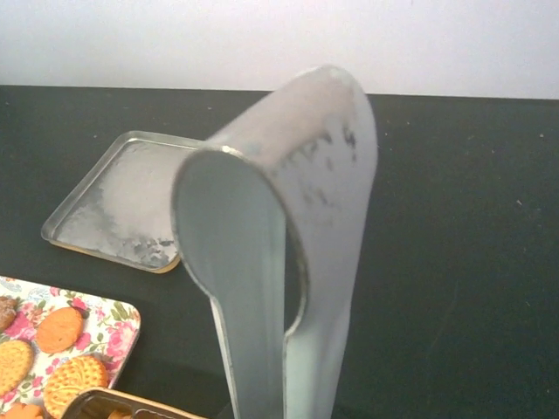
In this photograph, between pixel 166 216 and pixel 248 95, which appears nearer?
pixel 166 216

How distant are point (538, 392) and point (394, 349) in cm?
9.7

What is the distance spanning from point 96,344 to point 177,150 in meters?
0.26

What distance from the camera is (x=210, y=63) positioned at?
22.48 inches

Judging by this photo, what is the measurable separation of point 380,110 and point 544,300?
28.8 cm

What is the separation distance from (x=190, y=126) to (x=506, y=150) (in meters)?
0.39

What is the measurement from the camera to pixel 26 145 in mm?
557

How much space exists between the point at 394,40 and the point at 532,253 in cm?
29.7

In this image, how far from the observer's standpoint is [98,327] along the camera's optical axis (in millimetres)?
337

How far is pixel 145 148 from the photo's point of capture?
0.50 meters

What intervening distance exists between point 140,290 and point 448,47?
0.45m

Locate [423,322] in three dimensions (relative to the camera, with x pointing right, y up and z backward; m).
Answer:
(0.114, -0.090, -0.302)

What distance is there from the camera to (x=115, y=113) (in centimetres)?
57.8

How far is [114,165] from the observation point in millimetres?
487

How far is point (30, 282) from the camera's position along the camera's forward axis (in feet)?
1.27

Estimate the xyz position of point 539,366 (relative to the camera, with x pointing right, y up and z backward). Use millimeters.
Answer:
(186, -112, -270)

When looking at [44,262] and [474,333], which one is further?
[44,262]

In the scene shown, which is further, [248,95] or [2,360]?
[248,95]

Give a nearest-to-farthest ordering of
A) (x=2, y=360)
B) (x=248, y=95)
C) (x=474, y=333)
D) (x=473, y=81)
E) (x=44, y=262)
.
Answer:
(x=474, y=333), (x=2, y=360), (x=44, y=262), (x=473, y=81), (x=248, y=95)

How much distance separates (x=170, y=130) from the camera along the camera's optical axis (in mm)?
526

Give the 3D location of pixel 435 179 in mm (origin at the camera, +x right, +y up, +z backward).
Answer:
(164, 32, -399)

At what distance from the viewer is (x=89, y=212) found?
0.44 meters

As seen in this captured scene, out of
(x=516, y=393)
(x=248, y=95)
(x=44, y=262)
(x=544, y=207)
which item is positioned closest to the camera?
(x=516, y=393)
